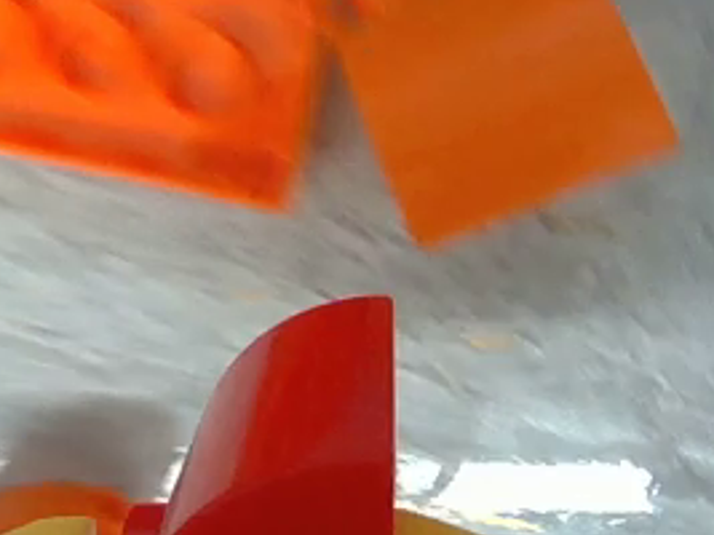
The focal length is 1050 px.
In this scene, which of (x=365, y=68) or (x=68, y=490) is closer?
(x=365, y=68)

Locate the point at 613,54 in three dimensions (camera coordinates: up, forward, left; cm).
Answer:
(2.4, 12.1, -2.9)

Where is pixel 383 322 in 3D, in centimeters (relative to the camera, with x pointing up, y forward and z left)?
(-0.5, 9.2, -0.2)

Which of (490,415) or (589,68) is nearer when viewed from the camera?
(589,68)

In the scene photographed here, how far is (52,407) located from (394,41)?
0.266ft

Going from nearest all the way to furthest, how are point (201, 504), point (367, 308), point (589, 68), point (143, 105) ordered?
point (201, 504), point (367, 308), point (589, 68), point (143, 105)

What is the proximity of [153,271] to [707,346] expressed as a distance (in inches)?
3.19

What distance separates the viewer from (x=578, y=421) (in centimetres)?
16.1

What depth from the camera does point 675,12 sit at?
0.147 metres

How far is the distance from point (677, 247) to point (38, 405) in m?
0.099

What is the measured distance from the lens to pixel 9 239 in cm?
15.8

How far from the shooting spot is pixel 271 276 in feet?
0.517

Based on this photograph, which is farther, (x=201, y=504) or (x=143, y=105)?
(x=143, y=105)

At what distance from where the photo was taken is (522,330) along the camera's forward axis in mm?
158

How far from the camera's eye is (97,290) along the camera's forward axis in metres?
0.159

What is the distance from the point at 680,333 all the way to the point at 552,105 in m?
0.050

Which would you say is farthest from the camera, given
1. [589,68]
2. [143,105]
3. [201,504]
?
[143,105]

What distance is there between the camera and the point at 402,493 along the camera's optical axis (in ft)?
0.540

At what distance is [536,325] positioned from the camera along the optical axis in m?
0.158

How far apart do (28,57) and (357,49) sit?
0.154 feet

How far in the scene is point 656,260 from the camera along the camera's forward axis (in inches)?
6.11

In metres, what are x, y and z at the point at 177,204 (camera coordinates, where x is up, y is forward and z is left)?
(0.009, 0.156, 0.027)

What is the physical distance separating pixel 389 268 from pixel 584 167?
0.042 m
